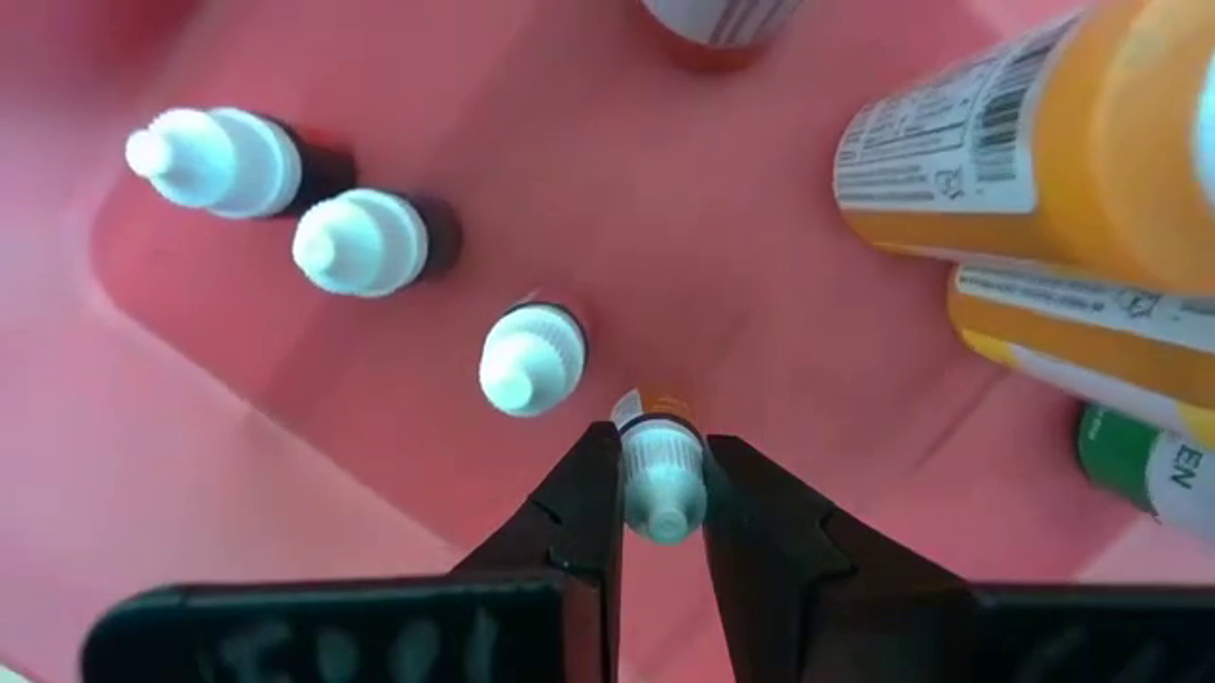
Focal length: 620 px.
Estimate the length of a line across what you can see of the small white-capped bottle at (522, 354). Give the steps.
Real size ≈ 1.7 cm
Endpoints: (484, 345), (583, 370)
Apparent size = √((583 − 484)² + (370 − 345)²) = 102 px
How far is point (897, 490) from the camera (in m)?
0.147
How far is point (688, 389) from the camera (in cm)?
14.2
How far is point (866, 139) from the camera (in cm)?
11.1
